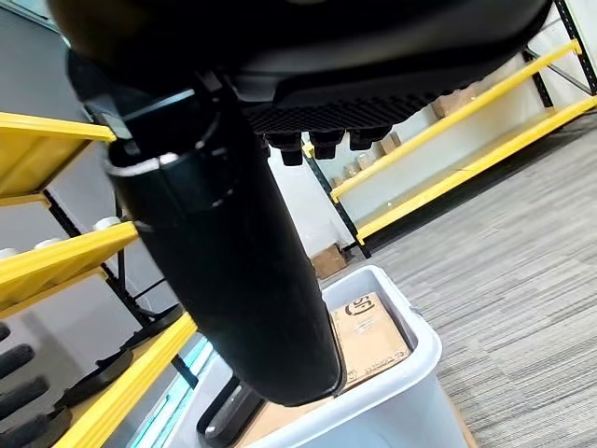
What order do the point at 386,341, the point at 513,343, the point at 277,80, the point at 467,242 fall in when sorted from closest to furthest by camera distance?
the point at 277,80 < the point at 386,341 < the point at 513,343 < the point at 467,242

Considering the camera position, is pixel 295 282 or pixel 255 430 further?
pixel 255 430

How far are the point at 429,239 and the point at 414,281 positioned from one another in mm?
441

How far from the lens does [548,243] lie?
1.110 meters

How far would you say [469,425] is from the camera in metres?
0.691

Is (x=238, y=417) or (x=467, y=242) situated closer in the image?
(x=238, y=417)

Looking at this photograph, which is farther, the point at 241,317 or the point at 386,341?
the point at 386,341

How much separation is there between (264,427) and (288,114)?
613mm

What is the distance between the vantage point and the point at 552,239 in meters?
1.108

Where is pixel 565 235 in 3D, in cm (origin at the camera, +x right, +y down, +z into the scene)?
(103.3, 2.5, 108.7)

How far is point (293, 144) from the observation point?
4.70 inches

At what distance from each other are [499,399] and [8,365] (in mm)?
933

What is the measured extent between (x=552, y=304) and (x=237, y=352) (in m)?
1.121

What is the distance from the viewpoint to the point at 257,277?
0.231ft

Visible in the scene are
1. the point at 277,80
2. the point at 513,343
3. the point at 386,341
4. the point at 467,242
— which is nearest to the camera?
the point at 277,80

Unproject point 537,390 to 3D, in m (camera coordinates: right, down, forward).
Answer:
(0.574, 0.387, 0.669)

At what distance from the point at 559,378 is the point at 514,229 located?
847 millimetres

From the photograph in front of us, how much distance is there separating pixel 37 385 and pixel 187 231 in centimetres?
25.2

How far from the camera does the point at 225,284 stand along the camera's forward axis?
0.226 feet

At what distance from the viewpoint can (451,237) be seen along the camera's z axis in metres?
1.602

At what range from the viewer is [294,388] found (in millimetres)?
91

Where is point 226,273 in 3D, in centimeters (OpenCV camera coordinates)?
(-1.7, 1.1, 6.8)

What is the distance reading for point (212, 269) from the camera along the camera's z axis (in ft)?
0.220
